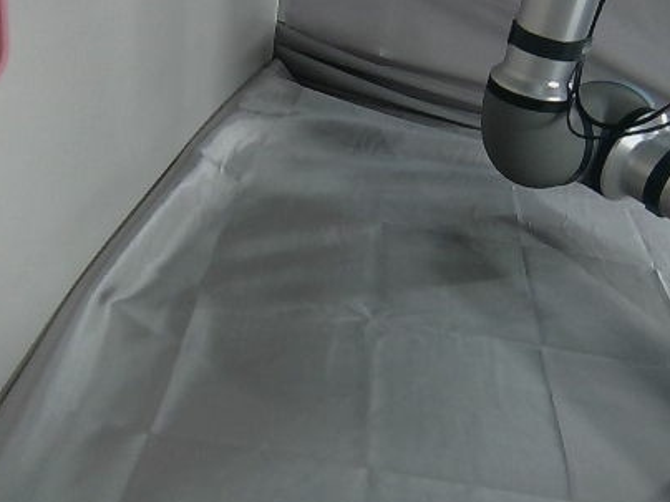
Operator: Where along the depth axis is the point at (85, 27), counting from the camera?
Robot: 60.9 centimeters.
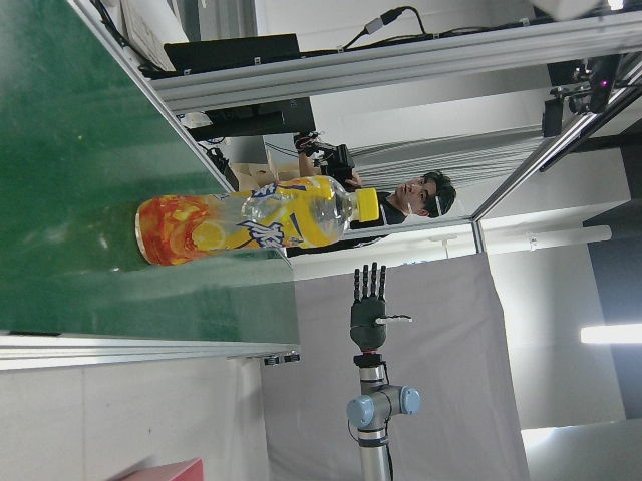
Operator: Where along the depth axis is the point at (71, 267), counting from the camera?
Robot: 30.7 centimeters.
